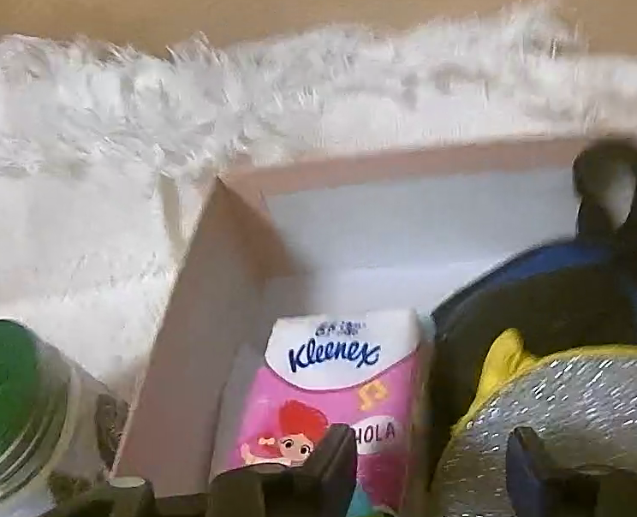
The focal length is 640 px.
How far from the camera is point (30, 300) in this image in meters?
0.29

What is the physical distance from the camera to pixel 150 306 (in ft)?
0.92

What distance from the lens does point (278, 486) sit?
9.1cm

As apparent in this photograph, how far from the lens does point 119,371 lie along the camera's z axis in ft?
0.86

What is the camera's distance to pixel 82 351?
0.908 feet
